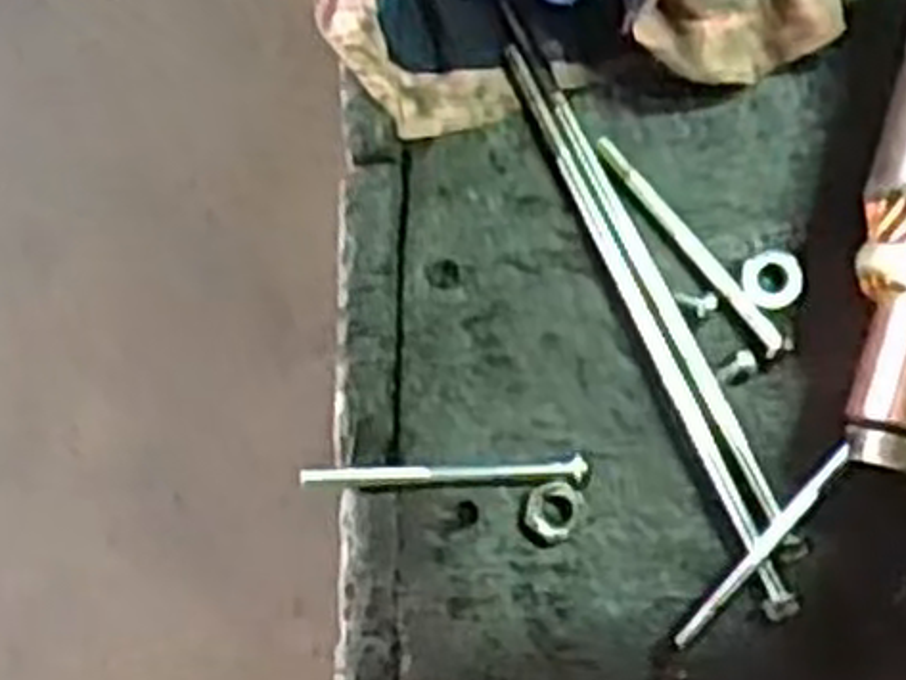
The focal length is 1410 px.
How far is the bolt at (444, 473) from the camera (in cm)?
40.5
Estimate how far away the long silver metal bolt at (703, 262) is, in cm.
41.1
